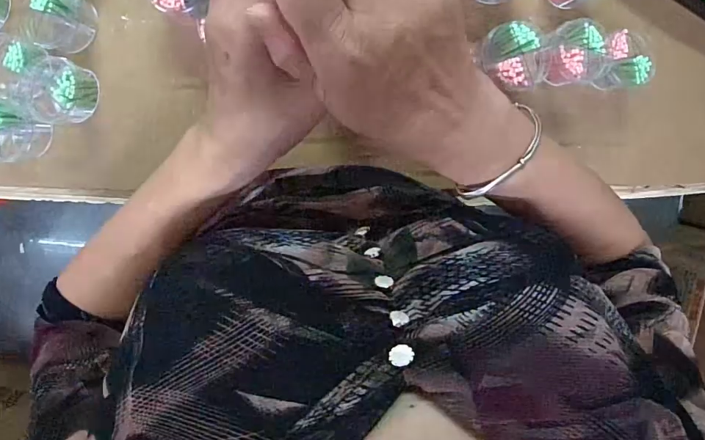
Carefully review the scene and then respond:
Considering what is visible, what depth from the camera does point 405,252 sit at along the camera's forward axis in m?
0.239

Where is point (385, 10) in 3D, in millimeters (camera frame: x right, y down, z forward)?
(14, -81, 161)

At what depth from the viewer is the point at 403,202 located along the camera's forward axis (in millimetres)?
316

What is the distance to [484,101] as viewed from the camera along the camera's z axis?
214 mm

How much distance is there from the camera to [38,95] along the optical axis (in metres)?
0.341

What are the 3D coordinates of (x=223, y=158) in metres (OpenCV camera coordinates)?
(-0.069, -0.032, 0.231)

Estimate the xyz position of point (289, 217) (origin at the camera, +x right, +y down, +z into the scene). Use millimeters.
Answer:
(-42, -2, 302)

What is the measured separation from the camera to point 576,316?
0.198 meters

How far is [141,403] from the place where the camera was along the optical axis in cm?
17.7

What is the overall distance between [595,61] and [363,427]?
0.393 m

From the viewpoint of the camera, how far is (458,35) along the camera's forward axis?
0.613 feet

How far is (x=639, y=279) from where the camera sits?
266 mm

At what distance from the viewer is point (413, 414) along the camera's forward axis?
0.190m
